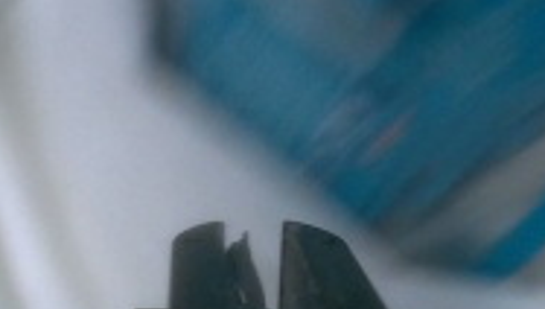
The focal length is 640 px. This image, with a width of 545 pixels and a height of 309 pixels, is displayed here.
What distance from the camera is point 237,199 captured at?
193mm

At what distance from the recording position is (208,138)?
20.3 cm

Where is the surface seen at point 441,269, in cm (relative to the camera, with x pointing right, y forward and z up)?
(5.0, 19.3, -3.5)

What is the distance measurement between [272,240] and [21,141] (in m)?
0.083

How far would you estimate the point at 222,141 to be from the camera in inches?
8.01

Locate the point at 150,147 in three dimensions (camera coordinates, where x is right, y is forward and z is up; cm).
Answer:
(-3.9, 19.8, 0.2)

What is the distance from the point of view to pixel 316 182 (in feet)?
0.657

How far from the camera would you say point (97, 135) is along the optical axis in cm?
19.7

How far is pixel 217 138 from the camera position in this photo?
20.4 centimetres

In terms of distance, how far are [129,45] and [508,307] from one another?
0.147 metres

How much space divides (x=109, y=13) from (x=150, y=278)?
103 millimetres

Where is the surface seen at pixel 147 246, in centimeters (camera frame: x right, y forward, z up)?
(-3.6, 17.8, -2.6)

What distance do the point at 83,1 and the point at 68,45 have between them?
0.021m

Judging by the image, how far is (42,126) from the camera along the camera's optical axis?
0.194 m

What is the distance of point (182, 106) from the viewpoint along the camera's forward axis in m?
0.209

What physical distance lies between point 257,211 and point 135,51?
0.238 feet

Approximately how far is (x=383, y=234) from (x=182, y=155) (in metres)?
0.066

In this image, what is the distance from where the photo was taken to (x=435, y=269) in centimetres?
19.2
